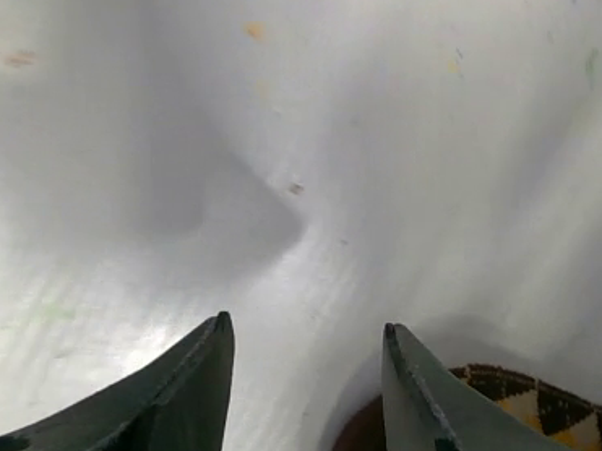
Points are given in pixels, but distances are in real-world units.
The segment joining the spot at pixel column 13, row 364 and the spot at pixel column 562, row 111 has a length of 17.7 centimeters.
Checking the spot at pixel column 13, row 364 against the spot at pixel column 562, row 111, the farther from the camera turns out to be the spot at pixel column 562, row 111.
The distance from the camera to the spot at pixel column 473, row 132 is 19.1 centimeters.
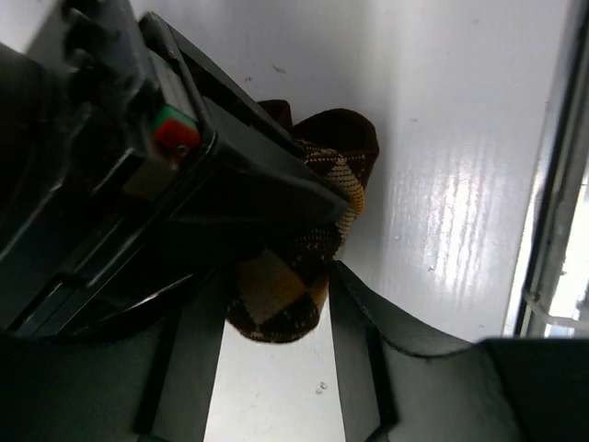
The segment joining the spot at pixel column 185, row 116 and the spot at pixel column 230, row 138 has a length of 1.2 centimeters.
Checking the spot at pixel column 185, row 116 against the spot at pixel column 423, row 294, the farther from the camera turns out to be the spot at pixel column 423, row 294.
The distance from the camera to the spot at pixel column 417, row 145 is 15.4 centimeters.
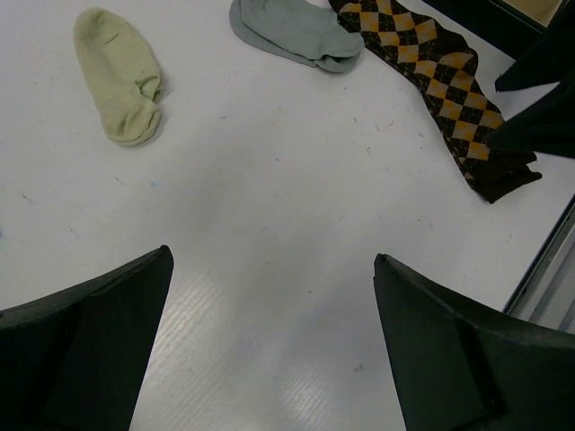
The segment joining the spot at pixel column 52, row 100 and the spot at pixel column 508, row 360 has a length of 44.6 centimeters.
Checking the spot at pixel column 52, row 100 against the spot at pixel column 96, row 312, the farther from the camera turns out to be the spot at pixel column 52, row 100.
The distance from the camera to the spot at pixel column 495, row 270 is 37.0 centimeters.
